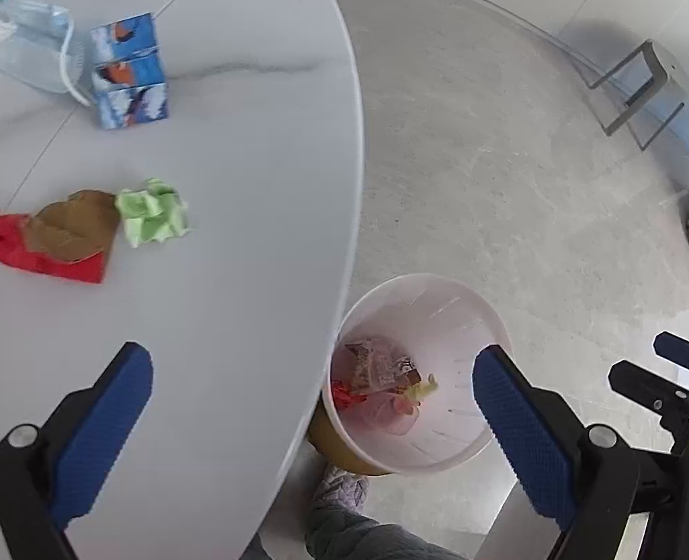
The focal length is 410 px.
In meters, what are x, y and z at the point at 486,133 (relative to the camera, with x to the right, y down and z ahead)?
(0.500, -0.496, 1.314)

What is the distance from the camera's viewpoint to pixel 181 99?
0.869 feet

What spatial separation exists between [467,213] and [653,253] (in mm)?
968

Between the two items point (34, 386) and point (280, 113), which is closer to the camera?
point (34, 386)

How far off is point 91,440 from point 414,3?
1.872 m

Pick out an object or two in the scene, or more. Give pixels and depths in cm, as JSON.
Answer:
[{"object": "table", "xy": [218, 26], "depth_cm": 29.3}]

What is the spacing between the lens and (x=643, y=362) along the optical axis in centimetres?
122.5

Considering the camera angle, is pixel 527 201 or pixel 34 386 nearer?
pixel 34 386

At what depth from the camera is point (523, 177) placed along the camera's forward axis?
129.6 centimetres

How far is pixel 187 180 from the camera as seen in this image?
25.0 cm

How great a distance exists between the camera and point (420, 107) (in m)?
1.277

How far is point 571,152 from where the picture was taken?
4.632 ft

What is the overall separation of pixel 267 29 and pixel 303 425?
0.309m

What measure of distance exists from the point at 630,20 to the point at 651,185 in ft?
2.577

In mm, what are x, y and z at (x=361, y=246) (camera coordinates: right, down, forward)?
(44, -88, 1084)

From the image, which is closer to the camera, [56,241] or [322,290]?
[56,241]

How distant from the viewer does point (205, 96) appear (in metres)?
0.270

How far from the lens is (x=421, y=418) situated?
2.067 feet
